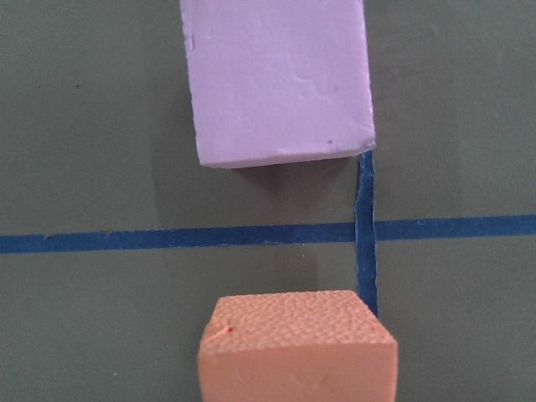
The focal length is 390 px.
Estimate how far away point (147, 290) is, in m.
0.203
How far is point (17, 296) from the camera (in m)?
0.209
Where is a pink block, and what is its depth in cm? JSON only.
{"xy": [278, 67], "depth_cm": 13.4}
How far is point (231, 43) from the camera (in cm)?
13.5
